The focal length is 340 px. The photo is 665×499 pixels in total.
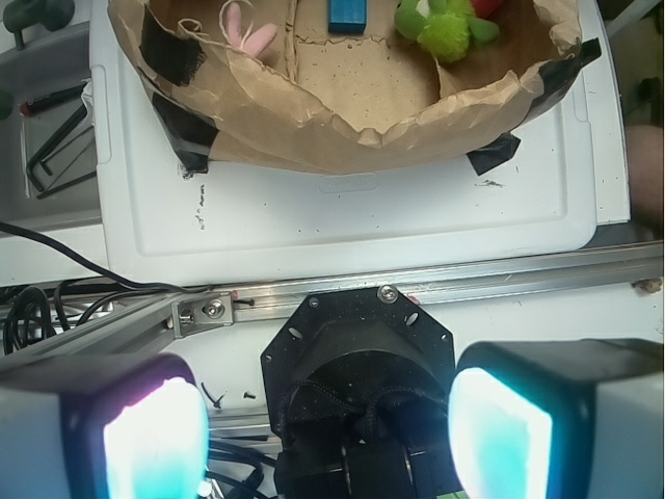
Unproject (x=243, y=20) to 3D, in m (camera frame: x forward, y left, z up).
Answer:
(0.281, 0.061, 0.199)

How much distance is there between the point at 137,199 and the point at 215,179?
75 mm

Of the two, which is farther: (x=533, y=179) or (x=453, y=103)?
(x=533, y=179)

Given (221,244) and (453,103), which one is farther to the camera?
(221,244)

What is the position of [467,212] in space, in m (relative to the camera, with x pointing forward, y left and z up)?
(0.299, -0.134, 0.036)

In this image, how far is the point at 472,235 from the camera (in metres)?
0.30

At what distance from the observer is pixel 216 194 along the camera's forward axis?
30.4cm

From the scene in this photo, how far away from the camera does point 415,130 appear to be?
159 mm

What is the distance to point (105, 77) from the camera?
12.01 inches

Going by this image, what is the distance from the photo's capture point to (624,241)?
0.30m

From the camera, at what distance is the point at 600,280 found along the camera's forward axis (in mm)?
302

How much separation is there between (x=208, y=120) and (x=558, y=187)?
1.000 ft

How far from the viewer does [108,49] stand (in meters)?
0.30

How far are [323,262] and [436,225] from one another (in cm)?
10.4

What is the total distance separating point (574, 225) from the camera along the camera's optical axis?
302 mm

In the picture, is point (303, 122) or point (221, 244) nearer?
point (303, 122)

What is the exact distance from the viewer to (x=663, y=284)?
306 mm

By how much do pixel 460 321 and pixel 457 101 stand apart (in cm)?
20.7

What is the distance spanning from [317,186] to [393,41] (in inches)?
5.47

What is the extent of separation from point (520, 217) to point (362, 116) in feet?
0.55

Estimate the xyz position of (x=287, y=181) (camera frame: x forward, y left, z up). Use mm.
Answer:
(301, 25, 64)
